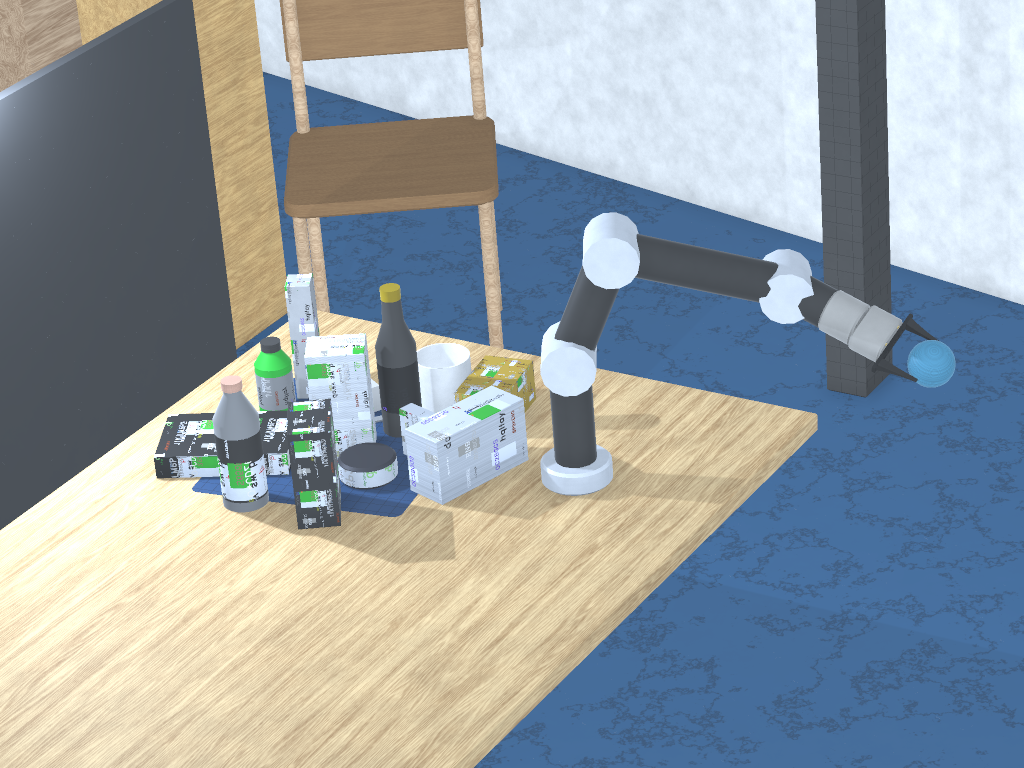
Q1. The bottle @ [274, 376]: less than 3 metres from camera?
A1. nope

Q2. The box @ [301, 323]: less than 3 metres from camera?
A2. nope

Q3. The spot at [308, 278]: less than 2 metres from camera?
A3. nope

Q4. The spot at [491, 454]: less than 2 metres from camera?
A4. nope

